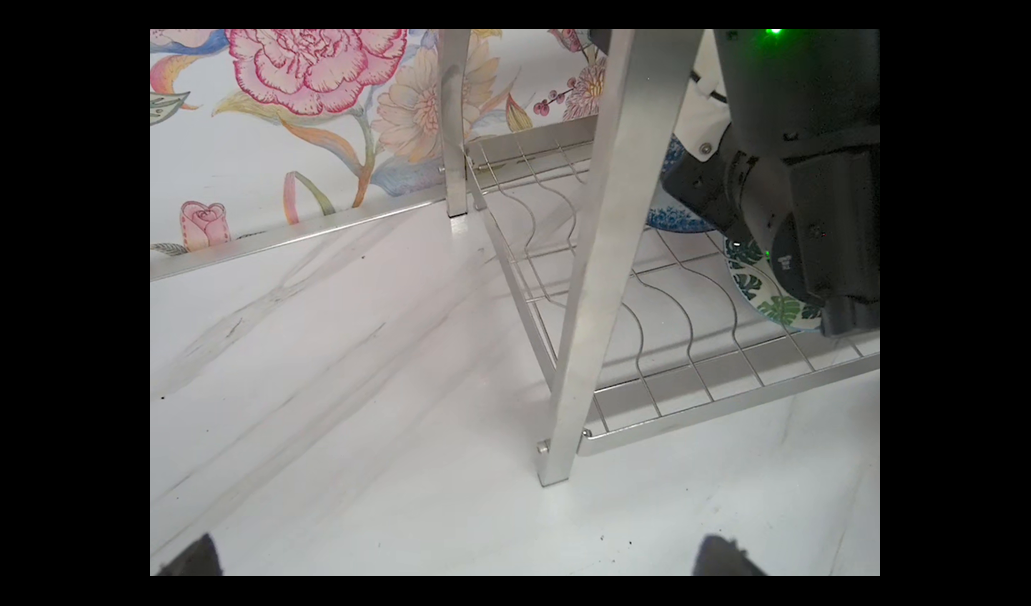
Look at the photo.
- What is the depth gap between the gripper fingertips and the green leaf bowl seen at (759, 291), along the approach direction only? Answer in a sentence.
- In the pointing direction, the distance still to close between the jaws and the green leaf bowl seen at (759, 291) is 11 inches.
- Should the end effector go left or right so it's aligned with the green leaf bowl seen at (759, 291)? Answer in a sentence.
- Relative to the end effector, the green leaf bowl seen at (759, 291) falls on the right.
